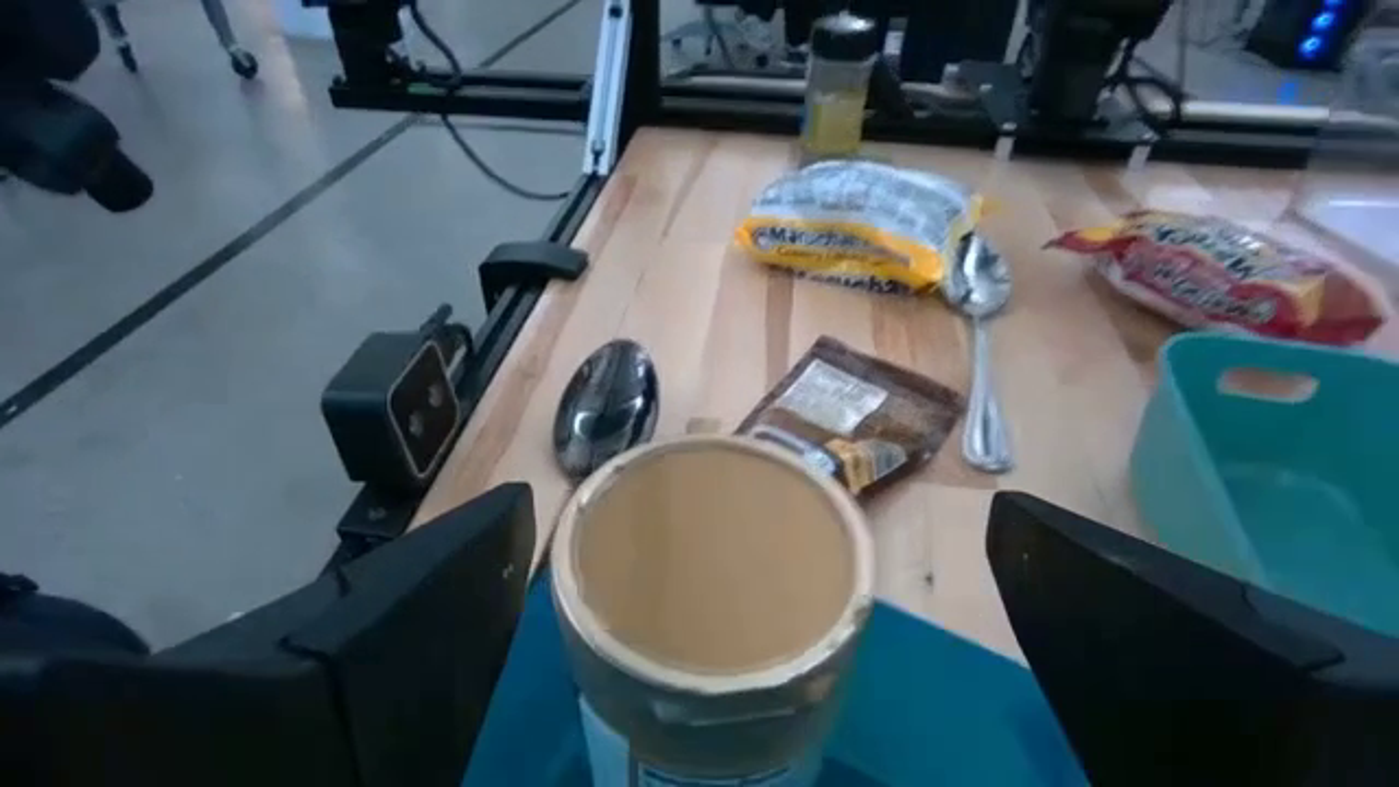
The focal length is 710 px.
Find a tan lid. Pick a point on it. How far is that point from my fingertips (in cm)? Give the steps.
Where the fingertips would meet: at (767, 516), depth ≈ 10.9 cm
Tan lid: at (711, 573), depth ≈ 13.2 cm
Forward = object depth − fingertip depth = 13.2 − 10.9 = 2.3 cm
Right of the fingertips ≈ -0.8 cm
Down from the fingertips ≈ 1.5 cm
Straight-line distance = √(forward² + right² + down²) = √(2.3² + (-0.8)² + 1.5²) = 2.9 cm
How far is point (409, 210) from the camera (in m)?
2.365
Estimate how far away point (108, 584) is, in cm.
121.1
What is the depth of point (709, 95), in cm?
64.2
